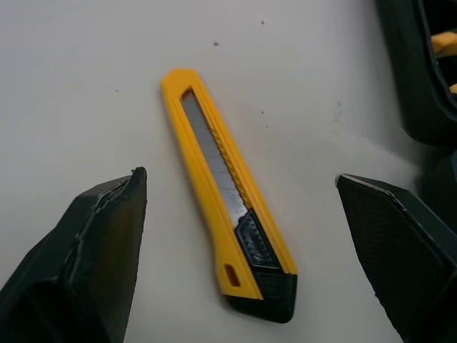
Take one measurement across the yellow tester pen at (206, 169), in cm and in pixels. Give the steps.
Actual size ≈ 15.1 cm
Opposite edges: (163, 78), (279, 322)
Size in the image = √((279 − 163)² + (322 − 78)²) = 270 px
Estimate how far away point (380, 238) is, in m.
0.07
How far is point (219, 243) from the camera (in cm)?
13.7
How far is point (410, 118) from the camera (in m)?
0.17
